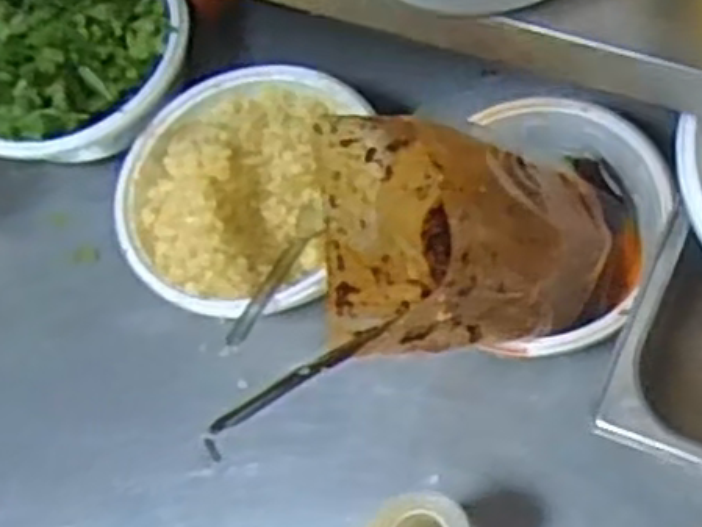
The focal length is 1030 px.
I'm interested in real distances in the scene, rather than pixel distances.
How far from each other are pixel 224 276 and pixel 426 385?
143 millimetres

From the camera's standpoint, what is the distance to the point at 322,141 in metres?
0.568

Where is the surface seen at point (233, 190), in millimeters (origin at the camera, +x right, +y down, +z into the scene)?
(-69, -49, 725)

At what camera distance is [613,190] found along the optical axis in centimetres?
67.3

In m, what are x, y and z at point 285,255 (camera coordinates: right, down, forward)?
(-0.037, -0.006, 0.722)

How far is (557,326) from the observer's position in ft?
2.020

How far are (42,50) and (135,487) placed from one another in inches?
12.10

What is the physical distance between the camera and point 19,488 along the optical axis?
0.723 metres

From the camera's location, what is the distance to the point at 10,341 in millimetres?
778

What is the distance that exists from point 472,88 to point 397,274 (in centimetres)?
16.9

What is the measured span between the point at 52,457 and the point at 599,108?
408 mm

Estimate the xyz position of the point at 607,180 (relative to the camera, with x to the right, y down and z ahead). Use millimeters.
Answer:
(171, -56, 673)

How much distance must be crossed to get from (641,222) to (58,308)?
1.300 ft

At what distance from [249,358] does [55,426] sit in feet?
0.414

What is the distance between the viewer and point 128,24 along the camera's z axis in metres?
0.796

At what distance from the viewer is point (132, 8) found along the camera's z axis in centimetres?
79.9

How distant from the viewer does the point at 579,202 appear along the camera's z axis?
633 mm

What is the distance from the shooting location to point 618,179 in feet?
2.206
